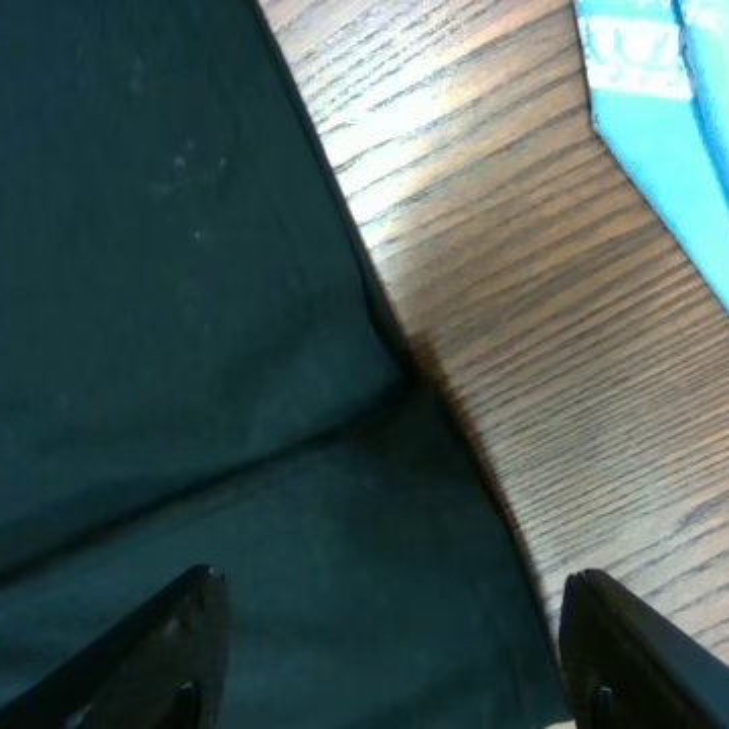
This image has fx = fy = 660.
To center the gripper on the black cloth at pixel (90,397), go left or right?
(A) left (B) right
Answer:
A
What depth does the camera see the black cloth at?
(A) 8.9 inches (B) 4.8 inches (C) 2.6 inches
Answer:
A
